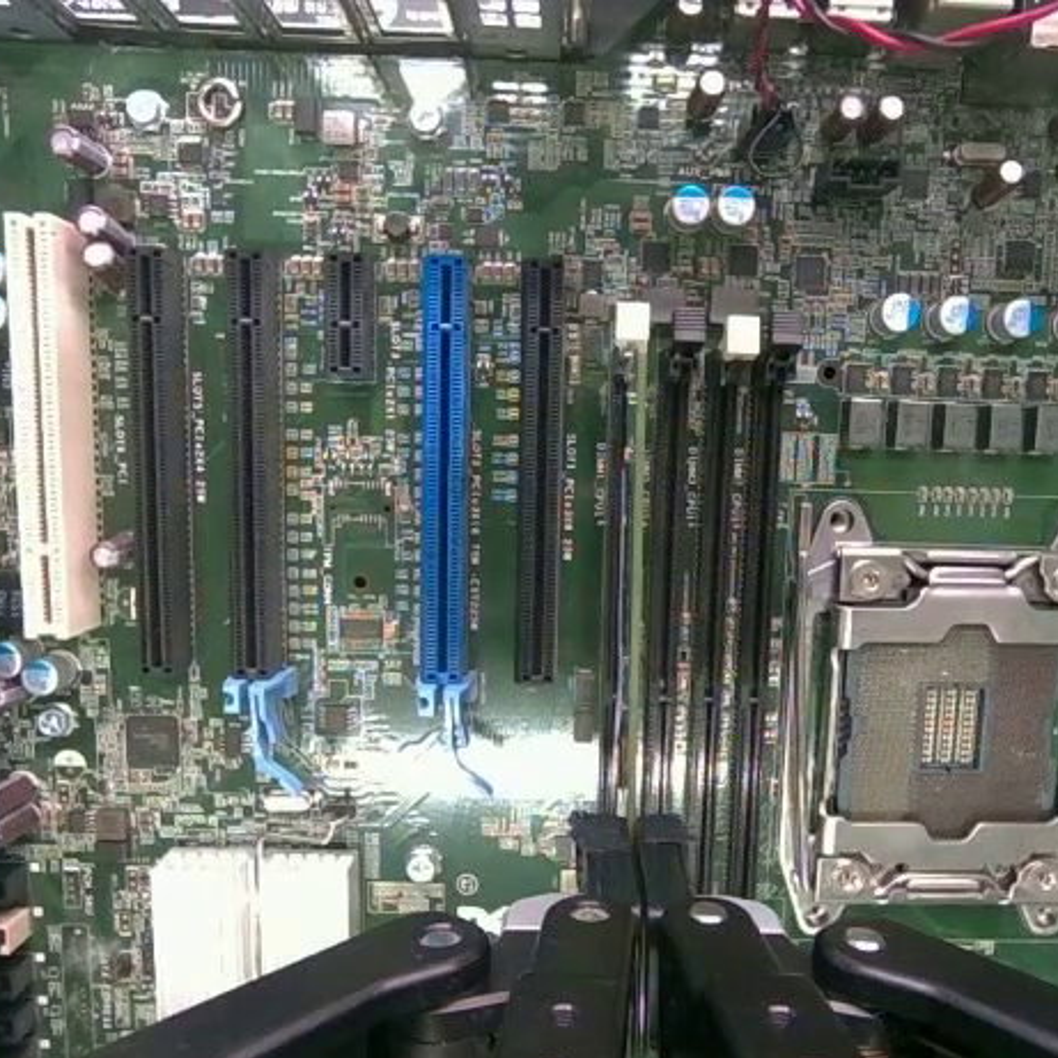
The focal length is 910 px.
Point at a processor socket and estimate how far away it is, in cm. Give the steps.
Location: (948, 671)
Edges: (953, 899), (957, 548)
Size in the image = √((957 − 953)² + (899 − 548)²) = 351 px
Physical size ≈ 8.3 cm
Depth = focal length × physical size ÷ size in the image = 910 × 8.3 ÷ 351 = 21.5 cm
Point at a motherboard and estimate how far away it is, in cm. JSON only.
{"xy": [506, 448], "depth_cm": 20.0}
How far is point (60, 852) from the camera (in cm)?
20.9
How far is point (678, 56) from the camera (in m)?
0.19
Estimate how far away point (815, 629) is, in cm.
20.5
